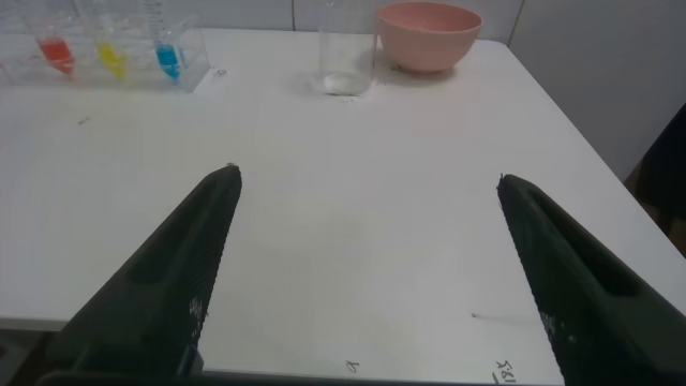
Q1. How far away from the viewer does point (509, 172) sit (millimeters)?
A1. 357 millimeters

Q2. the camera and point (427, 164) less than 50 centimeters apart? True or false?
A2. True

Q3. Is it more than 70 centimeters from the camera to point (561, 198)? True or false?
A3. False

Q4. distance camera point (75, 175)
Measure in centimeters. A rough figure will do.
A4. 34 centimeters

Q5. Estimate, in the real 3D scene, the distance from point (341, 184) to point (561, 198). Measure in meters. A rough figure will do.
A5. 0.21 meters

